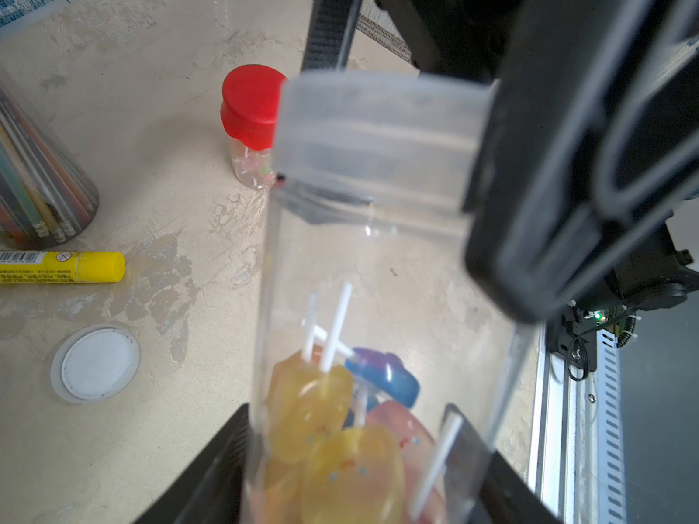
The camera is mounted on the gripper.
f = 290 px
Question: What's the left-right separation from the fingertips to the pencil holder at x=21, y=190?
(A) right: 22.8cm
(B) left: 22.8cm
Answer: B

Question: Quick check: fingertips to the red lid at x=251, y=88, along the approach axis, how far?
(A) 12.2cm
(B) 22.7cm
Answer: B

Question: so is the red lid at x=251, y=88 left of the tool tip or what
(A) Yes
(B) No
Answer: A

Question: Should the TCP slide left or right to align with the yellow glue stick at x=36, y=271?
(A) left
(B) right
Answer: A

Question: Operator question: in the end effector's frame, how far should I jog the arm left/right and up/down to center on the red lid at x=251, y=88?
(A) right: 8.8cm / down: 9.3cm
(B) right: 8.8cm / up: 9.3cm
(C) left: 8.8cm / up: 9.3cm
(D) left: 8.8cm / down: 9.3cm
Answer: C

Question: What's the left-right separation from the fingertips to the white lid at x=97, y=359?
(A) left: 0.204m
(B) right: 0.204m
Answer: A

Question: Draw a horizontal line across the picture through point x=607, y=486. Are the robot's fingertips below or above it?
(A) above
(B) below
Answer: A

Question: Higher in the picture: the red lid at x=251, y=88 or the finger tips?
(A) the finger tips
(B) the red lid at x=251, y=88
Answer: B

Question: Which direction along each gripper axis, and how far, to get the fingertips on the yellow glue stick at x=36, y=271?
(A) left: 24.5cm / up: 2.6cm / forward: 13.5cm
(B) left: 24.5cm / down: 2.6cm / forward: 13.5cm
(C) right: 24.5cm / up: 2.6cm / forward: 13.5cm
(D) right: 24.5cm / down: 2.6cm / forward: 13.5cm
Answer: B

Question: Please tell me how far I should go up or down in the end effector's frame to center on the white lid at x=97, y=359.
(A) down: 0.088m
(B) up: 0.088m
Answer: A

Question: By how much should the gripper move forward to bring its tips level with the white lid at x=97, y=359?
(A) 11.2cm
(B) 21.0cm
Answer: A

